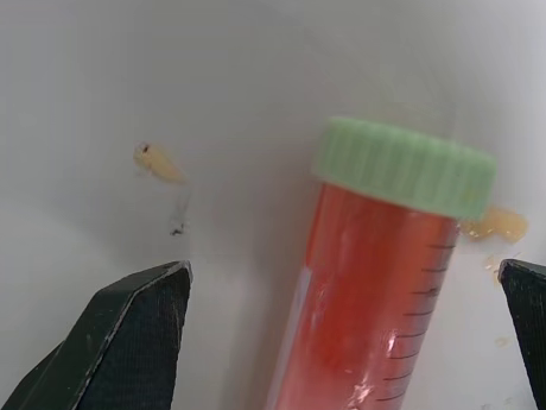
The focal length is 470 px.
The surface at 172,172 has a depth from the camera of 10.5cm.
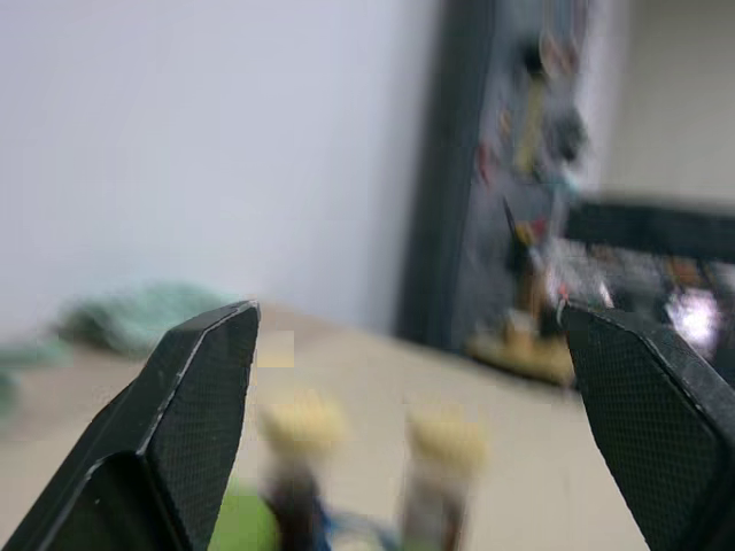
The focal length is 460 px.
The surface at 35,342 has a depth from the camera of 50.9cm.
